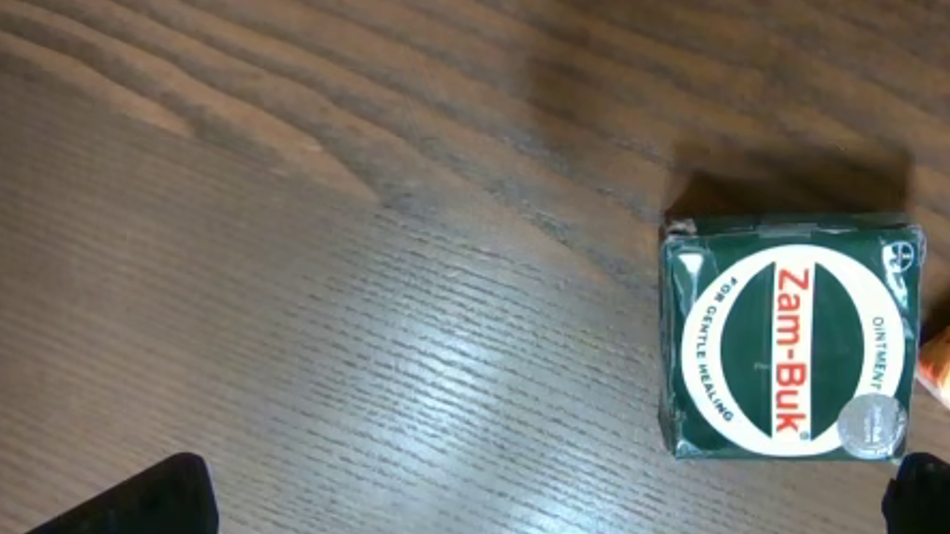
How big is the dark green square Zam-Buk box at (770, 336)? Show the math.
Actual size ≈ 6.2 cm
Edges: (663, 336), (916, 336)
Size in pixels = 916 - 663 = 253 px
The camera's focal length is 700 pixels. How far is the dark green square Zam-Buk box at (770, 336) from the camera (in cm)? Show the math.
Depth = focal length × actual size / size in pixels = 700 × 6.2 / 253 = 17.2 cm
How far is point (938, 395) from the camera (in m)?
0.18
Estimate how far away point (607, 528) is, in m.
0.22
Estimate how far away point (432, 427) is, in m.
0.22
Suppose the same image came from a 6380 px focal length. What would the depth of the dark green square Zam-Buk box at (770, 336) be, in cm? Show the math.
Depth = focal length × actual size / size in pixels = 6380 × 6.2 / 253 = 156.3 cm
